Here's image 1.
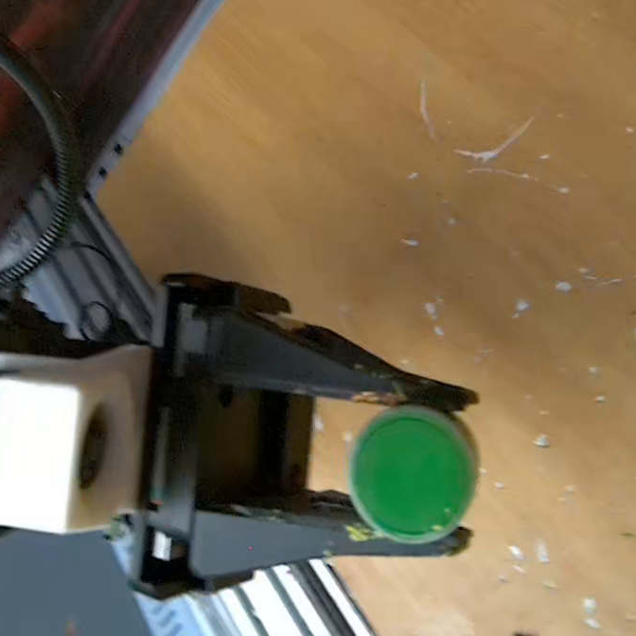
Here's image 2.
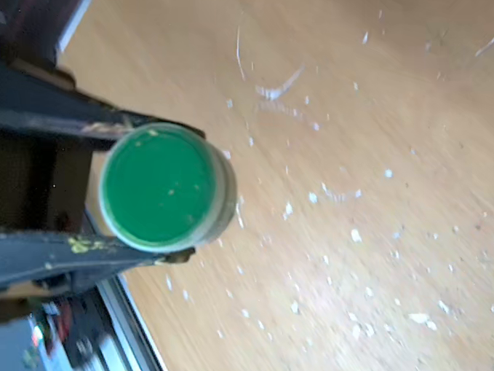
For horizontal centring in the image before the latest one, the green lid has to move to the left.
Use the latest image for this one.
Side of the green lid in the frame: left.
